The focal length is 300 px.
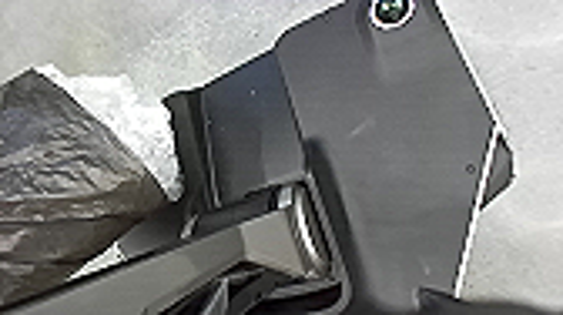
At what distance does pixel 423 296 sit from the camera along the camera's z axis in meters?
0.103

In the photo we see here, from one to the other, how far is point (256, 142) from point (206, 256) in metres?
0.279

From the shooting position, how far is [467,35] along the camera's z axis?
1.952 feet

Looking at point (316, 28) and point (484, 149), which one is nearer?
point (484, 149)

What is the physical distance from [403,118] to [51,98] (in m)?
0.451

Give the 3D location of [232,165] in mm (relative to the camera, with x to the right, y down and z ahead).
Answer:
(-79, 14, 500)

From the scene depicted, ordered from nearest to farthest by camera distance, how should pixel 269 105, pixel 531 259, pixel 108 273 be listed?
pixel 108 273, pixel 269 105, pixel 531 259

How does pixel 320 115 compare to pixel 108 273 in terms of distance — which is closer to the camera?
pixel 108 273

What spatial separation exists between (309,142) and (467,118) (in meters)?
0.194

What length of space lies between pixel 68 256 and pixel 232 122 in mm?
292

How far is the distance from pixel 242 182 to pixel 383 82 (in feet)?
0.834

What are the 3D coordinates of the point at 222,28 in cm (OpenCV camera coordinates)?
(-15.8, -35.3, 82.5)

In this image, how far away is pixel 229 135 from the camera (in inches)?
20.29

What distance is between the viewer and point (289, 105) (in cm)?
46.1

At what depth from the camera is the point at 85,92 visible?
41.0 centimetres

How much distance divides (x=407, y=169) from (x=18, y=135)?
46.1 cm

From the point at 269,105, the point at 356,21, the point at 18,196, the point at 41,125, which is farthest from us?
the point at 269,105

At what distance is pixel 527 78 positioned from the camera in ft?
1.829

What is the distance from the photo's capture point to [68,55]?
1.049m

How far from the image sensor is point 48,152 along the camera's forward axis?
34.5cm

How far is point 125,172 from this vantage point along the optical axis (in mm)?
373

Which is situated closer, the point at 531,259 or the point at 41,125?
the point at 41,125

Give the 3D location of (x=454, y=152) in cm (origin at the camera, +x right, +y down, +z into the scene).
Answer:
(20.5, -0.6, 35.8)
